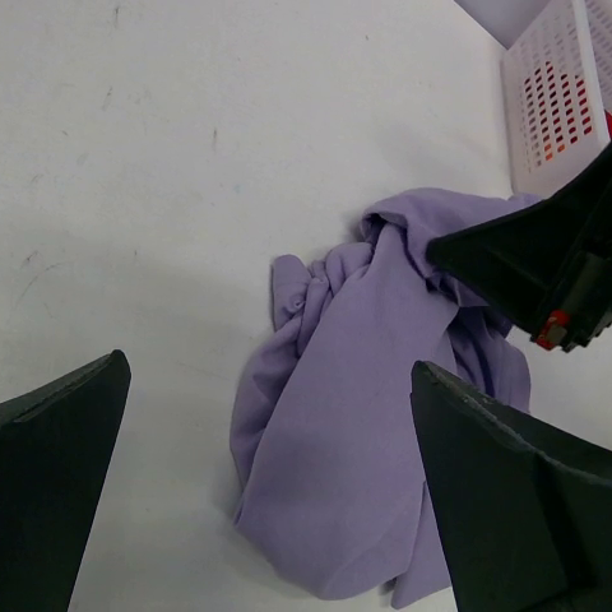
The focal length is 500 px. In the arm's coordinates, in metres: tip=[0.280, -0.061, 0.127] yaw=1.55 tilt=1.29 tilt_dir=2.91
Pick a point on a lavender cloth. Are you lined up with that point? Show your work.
Lavender cloth: pixel (335, 509)
Going straight down, the gripper lands at: (132, 411)
Error right in the image ≈ 0.085 m
Error up in the image ≈ -0.042 m
Image right, in the arm's axes = (cos(yaw), sin(yaw)) = (cos(1.55), sin(1.55)) = (0.021, 1.000)
Image up, in the arm's axes = (-sin(yaw), cos(yaw)) = (-1.000, 0.021)
Move = error right × image right + error up × image up = 0.085 × (0.021, 1.000) + (-0.042) × (-1.000, 0.021) = (0.044, 0.084) m
Target = tip + move = (0.280, -0.061) + (0.044, 0.084) = (0.324, 0.023) m
Length of the move = √(0.044² + 0.084²) = 0.095 m
Lined up (within 0.02 m)? 0.095 ≥ 0.02, so no
